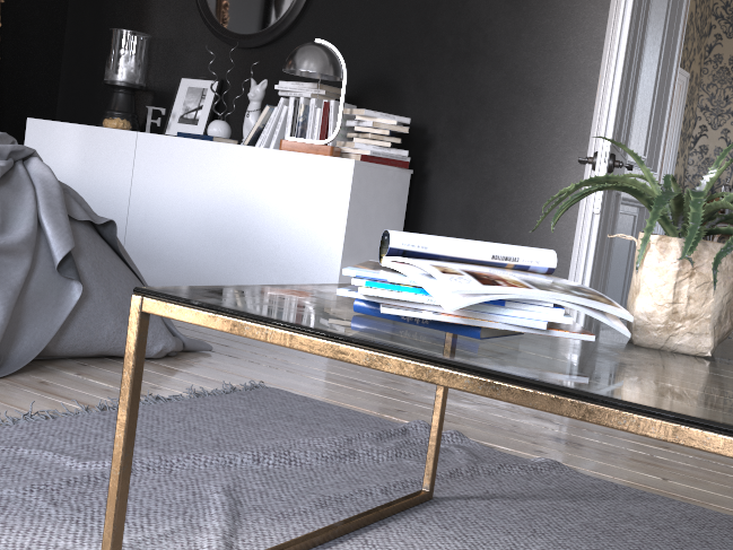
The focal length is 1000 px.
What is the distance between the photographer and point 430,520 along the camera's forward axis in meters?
2.38

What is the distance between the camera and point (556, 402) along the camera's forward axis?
47.4 inches

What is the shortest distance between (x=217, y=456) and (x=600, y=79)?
3.09 meters

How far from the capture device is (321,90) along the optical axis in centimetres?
540

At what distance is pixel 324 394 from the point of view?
364 centimetres

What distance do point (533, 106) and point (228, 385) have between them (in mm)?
2376

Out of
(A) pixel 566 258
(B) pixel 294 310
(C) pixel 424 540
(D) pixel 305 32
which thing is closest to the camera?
(B) pixel 294 310

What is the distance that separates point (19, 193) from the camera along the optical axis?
3.57m

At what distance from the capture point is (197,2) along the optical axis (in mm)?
6263

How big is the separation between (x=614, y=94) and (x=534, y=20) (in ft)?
4.63

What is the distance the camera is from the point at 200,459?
258 centimetres

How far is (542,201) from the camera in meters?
5.06

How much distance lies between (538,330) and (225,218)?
4.02m

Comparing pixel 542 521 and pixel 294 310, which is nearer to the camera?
pixel 294 310

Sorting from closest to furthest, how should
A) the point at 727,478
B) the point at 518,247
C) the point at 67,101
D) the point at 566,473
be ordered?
the point at 518,247 → the point at 566,473 → the point at 727,478 → the point at 67,101

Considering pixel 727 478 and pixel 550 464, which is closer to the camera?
pixel 550 464

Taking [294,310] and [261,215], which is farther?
[261,215]

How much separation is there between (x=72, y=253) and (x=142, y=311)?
219 centimetres

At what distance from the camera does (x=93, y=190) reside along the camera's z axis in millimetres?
5872

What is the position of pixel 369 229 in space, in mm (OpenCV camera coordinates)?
(19, -230, 5116)

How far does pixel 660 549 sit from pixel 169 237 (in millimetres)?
3741

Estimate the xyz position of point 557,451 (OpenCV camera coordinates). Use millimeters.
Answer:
(624, 576, 3248)

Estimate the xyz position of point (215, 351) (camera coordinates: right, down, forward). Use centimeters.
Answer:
(-63, 32, 420)
